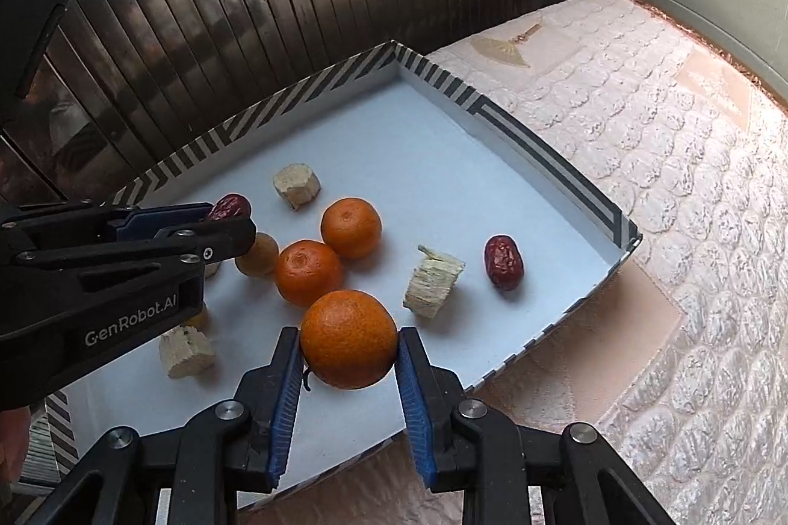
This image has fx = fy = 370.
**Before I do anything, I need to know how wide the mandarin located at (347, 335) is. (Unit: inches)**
1.2

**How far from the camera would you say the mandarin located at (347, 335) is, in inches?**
4.2

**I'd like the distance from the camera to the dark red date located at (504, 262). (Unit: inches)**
6.6

